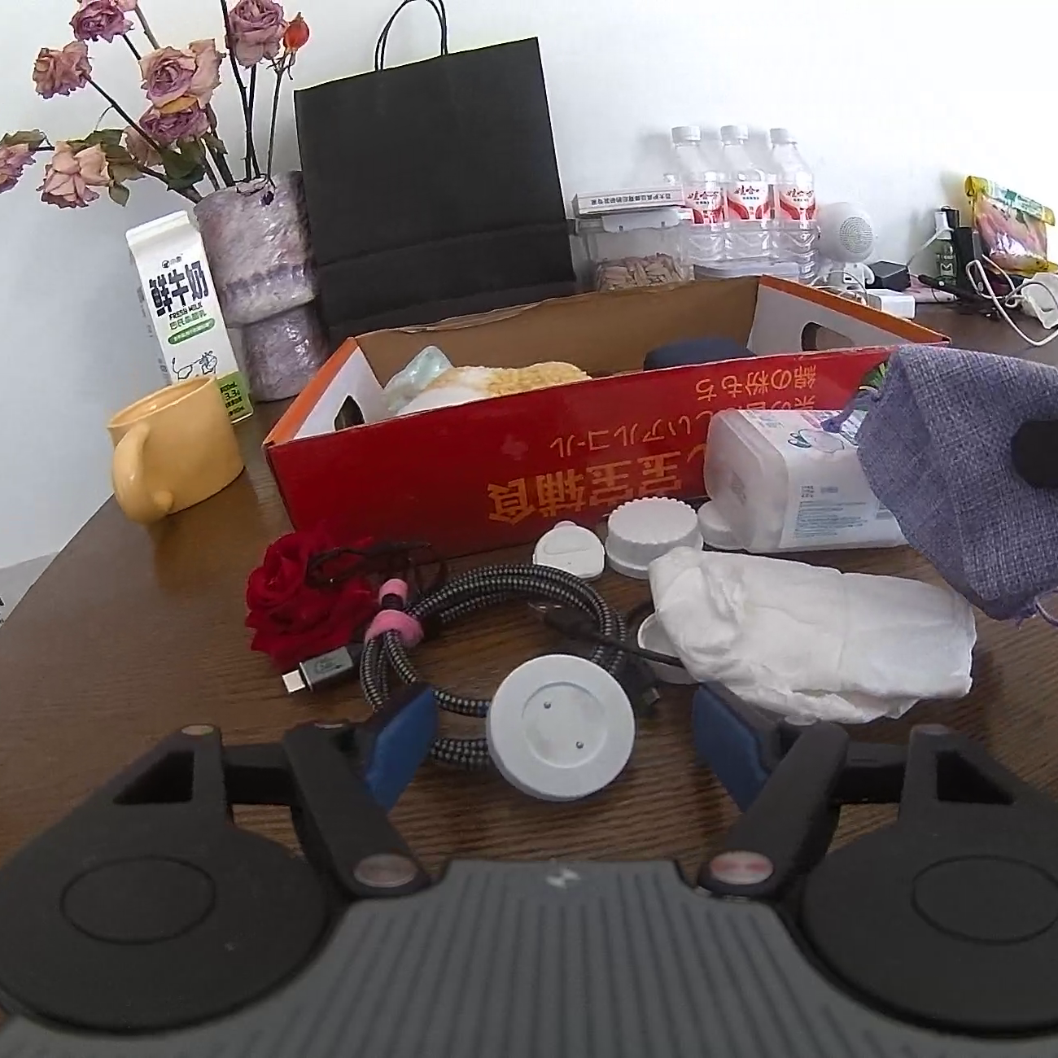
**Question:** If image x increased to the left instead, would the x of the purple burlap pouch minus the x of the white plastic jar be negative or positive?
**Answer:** negative

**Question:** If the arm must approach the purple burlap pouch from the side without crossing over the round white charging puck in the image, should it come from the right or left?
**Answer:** right

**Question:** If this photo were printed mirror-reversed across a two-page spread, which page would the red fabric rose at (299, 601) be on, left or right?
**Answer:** right

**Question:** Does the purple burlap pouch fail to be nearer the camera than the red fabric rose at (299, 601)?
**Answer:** no

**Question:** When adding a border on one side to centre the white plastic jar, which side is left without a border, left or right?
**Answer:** left

